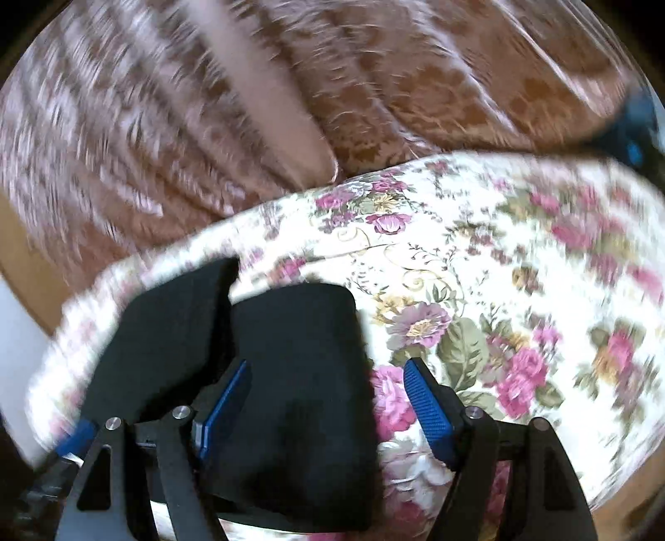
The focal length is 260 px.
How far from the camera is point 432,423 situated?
0.251ft

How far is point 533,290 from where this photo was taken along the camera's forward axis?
0.182 meters

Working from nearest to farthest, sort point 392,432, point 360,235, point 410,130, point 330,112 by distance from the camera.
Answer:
point 392,432 < point 360,235 < point 330,112 < point 410,130

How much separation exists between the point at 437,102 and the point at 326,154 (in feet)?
0.840

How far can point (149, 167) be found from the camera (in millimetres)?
442

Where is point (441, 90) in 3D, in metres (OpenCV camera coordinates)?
(0.218, -0.381, 0.339)

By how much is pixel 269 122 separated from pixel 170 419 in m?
0.487

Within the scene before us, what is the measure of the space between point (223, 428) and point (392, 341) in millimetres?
157

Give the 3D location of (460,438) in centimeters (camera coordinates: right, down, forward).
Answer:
(4.1, 4.6, 6.1)

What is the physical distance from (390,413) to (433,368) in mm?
47

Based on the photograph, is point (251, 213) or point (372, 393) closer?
point (372, 393)

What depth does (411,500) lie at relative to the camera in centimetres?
10.3

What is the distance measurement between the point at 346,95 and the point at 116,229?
2.400 feet

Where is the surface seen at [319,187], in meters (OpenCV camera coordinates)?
(-0.017, -0.214, 0.503)

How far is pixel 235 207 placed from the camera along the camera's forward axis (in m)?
0.580

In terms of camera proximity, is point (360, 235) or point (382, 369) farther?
point (360, 235)

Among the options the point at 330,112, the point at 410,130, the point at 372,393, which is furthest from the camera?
the point at 410,130

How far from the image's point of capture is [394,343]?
0.661 feet

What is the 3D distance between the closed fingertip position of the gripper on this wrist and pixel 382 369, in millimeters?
74

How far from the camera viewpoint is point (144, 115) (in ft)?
1.168

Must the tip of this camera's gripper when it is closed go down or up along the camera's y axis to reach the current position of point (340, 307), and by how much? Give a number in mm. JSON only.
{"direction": "up", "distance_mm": 23}

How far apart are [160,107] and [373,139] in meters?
0.474

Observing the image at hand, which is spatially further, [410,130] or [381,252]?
[410,130]

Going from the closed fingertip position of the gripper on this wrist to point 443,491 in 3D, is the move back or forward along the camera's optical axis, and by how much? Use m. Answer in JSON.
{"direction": "back", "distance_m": 0.029}

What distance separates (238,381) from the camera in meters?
0.100

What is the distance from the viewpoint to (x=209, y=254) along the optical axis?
44.8cm

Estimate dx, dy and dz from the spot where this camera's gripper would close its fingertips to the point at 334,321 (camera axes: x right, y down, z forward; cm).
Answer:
(0.4, -1.3, 6.3)
